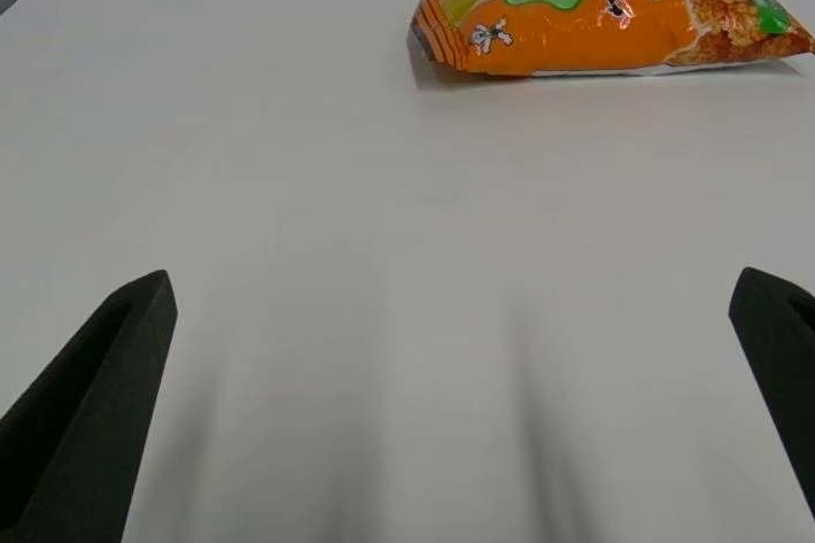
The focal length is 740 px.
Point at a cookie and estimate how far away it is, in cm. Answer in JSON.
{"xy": [608, 13], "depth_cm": 39.4}
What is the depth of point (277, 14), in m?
0.488
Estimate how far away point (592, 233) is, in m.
0.309
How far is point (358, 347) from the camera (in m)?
0.256
